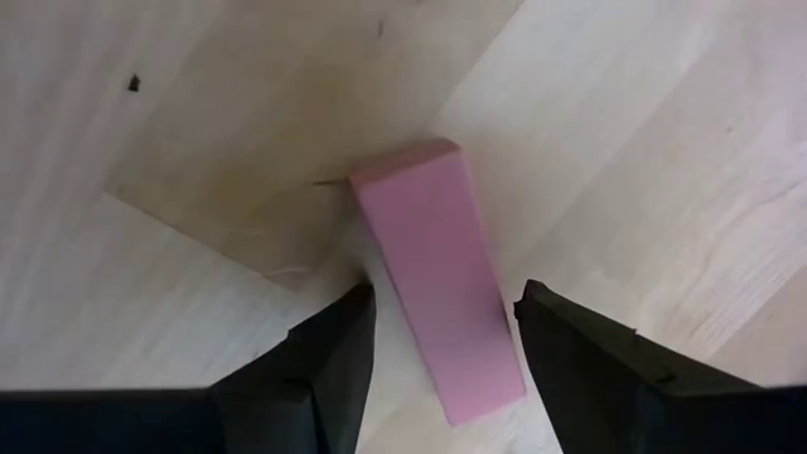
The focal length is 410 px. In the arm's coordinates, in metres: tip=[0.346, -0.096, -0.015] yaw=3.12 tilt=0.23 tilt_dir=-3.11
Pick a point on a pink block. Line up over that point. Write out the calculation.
Pink block: at (452, 341)
Where the gripper would land: (444, 298)
Offset right in the picture: about -0.003 m
Offset up in the picture: about -0.003 m
Picture right, in the arm's axes = (cos(yaw), sin(yaw)) = (cos(3.12), sin(3.12)) = (-1.000, 0.022)
Picture up, in the arm's axes = (-sin(yaw), cos(yaw)) = (-0.022, -1.000)
Move = offset right * picture right + offset up * picture up = -0.003 * (-1.000, 0.022) + (-0.003) * (-0.022, -1.000) = (0.003, 0.003) m
Goal = tip + move = (0.346, -0.096) + (0.003, 0.003) = (0.349, -0.093) m
Length of the move = sqrt(0.003^2 + 0.003^2) = 0.004 m
Lined up before the move (within 0.02 m)? 0.004 < 0.02, so yes
